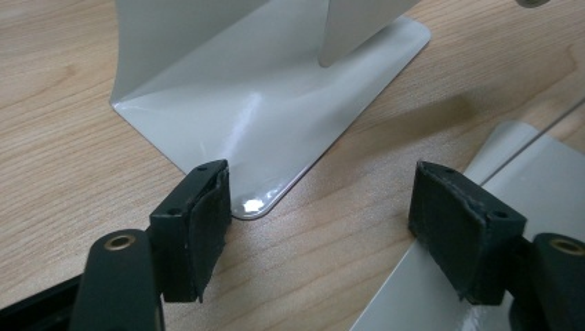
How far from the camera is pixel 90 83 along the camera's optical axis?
5.38 inches

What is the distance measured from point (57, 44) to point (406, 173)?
17.8cm

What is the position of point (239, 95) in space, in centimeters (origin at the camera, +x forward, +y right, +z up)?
(13.2, -2.3, 3.1)

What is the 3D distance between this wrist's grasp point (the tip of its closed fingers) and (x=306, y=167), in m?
0.008

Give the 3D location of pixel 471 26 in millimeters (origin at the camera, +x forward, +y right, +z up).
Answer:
(158, 96, 74)

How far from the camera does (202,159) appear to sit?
116 millimetres

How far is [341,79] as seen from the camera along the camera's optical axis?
0.451 feet

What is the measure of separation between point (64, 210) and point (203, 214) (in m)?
0.070

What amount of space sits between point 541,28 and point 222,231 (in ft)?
0.625

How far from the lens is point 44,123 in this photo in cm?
12.5

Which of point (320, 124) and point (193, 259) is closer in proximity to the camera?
point (193, 259)

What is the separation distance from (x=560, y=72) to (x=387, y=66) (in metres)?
0.082

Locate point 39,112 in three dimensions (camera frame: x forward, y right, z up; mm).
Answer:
(128, -109, 23)

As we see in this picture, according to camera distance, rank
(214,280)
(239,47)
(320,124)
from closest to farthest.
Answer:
(214,280) < (320,124) < (239,47)

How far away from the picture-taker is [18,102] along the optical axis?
0.131 m

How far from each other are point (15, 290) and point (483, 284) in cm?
13.2

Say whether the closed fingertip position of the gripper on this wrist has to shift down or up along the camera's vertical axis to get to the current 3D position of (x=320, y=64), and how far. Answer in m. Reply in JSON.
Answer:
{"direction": "up", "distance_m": 0.053}

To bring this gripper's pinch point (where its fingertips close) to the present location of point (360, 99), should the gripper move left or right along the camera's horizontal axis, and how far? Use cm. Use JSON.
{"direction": "right", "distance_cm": 2.0}

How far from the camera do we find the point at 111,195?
0.109 meters

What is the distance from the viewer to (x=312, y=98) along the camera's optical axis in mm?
132

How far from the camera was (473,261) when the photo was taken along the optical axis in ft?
0.211

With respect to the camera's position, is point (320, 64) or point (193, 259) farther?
point (320, 64)

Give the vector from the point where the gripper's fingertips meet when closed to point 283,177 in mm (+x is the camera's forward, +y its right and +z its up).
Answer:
(0, -14, 2)

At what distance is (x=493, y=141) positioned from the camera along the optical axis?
0.121 meters

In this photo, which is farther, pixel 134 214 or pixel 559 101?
pixel 559 101

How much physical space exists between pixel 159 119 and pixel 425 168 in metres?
0.105

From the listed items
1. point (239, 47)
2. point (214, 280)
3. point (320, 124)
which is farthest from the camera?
point (239, 47)
